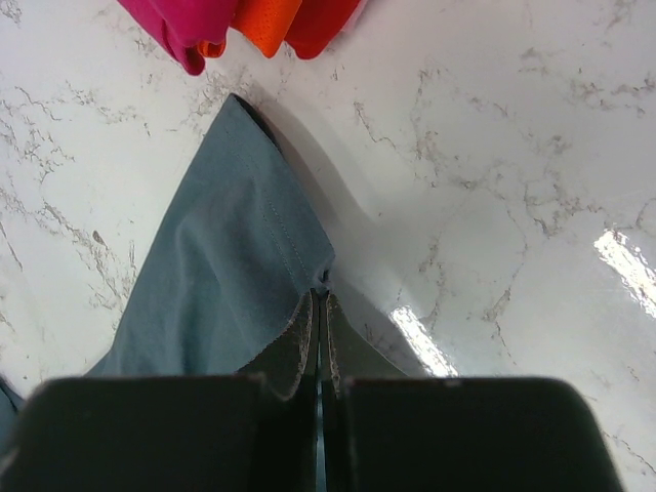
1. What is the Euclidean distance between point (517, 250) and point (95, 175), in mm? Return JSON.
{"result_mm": 274}
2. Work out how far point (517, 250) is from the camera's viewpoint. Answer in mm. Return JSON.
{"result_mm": 155}
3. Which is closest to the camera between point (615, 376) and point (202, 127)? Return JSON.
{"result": "point (615, 376)"}
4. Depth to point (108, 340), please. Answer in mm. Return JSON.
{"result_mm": 294}
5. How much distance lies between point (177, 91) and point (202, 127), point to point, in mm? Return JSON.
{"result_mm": 29}
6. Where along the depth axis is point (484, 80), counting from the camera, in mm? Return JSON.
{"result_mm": 154}
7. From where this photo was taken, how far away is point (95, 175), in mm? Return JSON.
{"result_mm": 281}
